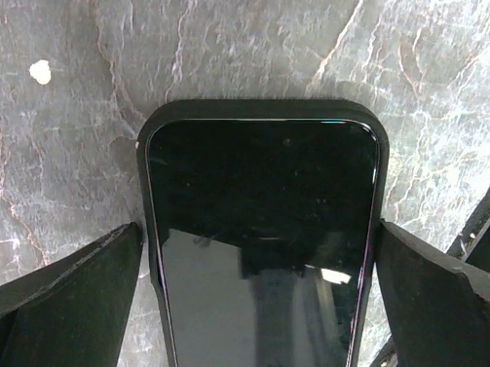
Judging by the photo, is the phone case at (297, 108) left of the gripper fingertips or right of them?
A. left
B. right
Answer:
B
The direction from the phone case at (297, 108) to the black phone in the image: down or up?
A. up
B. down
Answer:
B
